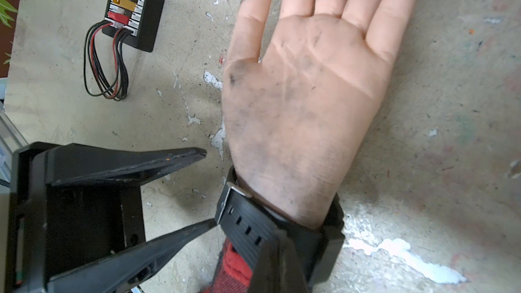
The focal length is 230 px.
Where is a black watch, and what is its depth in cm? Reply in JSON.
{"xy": [248, 223], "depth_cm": 11.3}
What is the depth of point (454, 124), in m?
0.127
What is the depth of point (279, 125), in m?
0.117
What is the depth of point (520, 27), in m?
0.115
